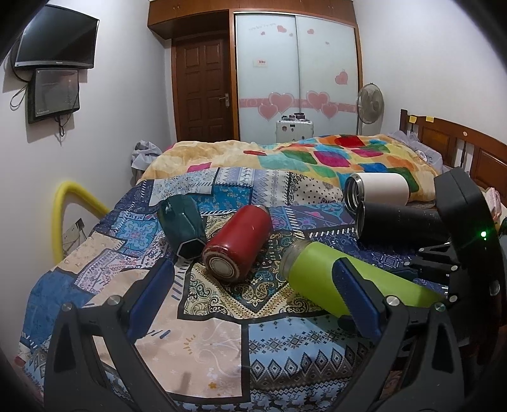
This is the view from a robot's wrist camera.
Operator: In a swap of the black cup at 399,225 and the red cup at 238,250, is the red cup at 238,250's trip across the image toward the right or left?
Robot: right
Operator: Suppose the dark green cup at 182,225 is rotated so it points at the white cup at 377,192. Does it then point right or left in the camera's view?
Robot: right
Operator: In a swap of the dark green cup at 182,225 and the white cup at 377,192, is the white cup at 377,192's trip across the image toward the left or right?
Robot: left
Operator: If you covered the half of the photo that doesn't show the black cup at 399,225, which half would stay visible, right or left?
Robot: right
